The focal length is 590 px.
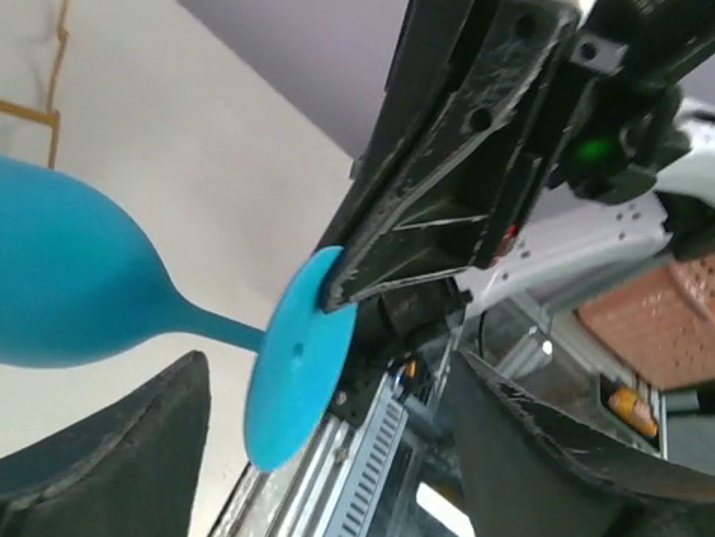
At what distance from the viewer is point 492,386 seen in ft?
0.38

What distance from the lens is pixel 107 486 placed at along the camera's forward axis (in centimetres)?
7.9

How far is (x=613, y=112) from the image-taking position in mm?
309

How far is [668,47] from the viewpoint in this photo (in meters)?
0.26

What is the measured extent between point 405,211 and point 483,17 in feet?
0.24

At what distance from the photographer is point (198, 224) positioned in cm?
59.3

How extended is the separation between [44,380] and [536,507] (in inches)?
17.27

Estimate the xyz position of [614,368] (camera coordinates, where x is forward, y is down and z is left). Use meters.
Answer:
(0.933, 0.159, -0.406)

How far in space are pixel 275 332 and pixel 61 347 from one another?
0.07 metres

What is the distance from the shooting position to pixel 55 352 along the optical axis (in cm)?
17.6

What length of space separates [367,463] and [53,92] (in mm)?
476

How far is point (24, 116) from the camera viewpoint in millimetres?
527

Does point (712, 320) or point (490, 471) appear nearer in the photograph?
point (490, 471)

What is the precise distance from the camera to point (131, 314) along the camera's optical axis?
0.18m

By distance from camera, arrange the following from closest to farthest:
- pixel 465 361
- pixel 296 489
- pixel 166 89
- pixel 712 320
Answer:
pixel 465 361 → pixel 296 489 → pixel 166 89 → pixel 712 320

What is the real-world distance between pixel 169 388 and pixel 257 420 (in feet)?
0.18

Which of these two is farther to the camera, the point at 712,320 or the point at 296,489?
the point at 712,320

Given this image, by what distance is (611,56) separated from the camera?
20.9cm

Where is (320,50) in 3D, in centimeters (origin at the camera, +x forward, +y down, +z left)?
(79.1, -29.0, 5.0)

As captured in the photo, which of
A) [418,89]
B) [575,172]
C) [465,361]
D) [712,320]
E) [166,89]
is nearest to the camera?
[465,361]

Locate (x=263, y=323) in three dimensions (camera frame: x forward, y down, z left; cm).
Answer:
(58.2, 5.5, 9.4)

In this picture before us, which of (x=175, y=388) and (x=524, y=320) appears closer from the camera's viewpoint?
(x=175, y=388)

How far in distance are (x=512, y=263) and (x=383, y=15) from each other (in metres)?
0.38
